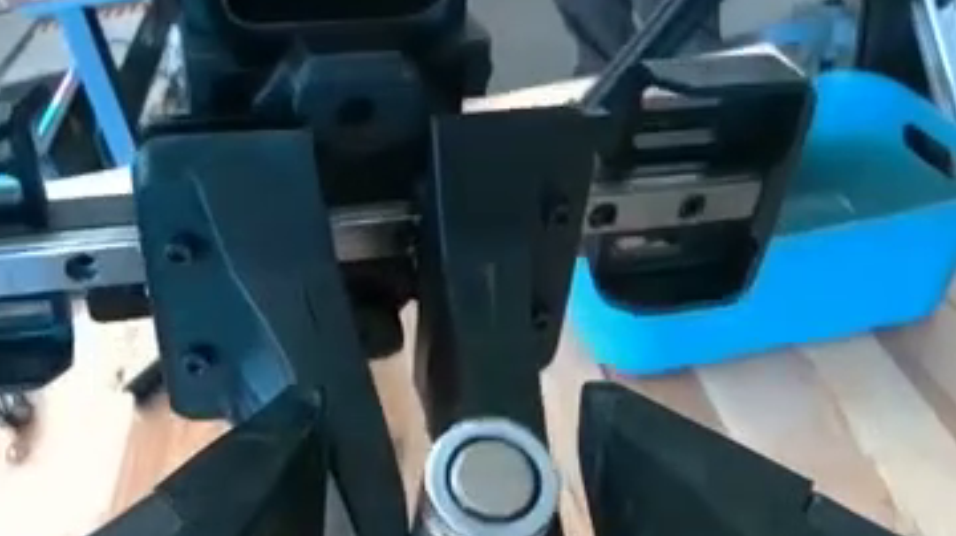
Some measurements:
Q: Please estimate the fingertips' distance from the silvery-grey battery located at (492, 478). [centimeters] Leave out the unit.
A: 2.0
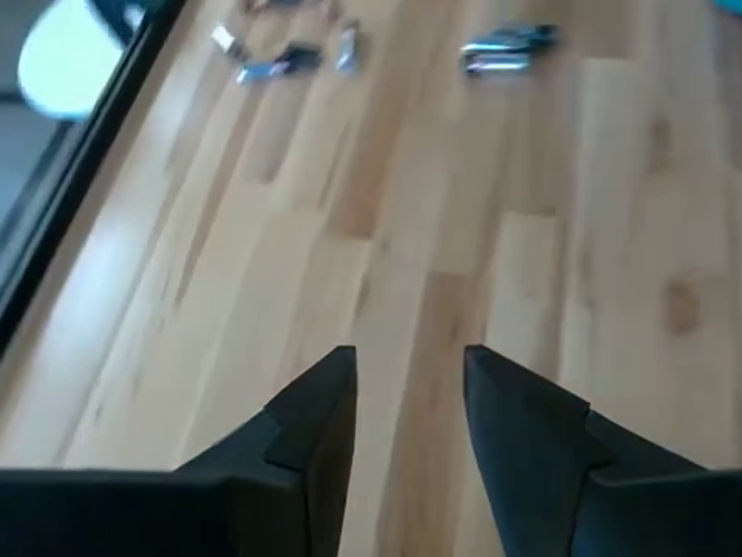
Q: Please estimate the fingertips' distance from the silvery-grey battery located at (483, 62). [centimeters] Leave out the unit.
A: 35.0
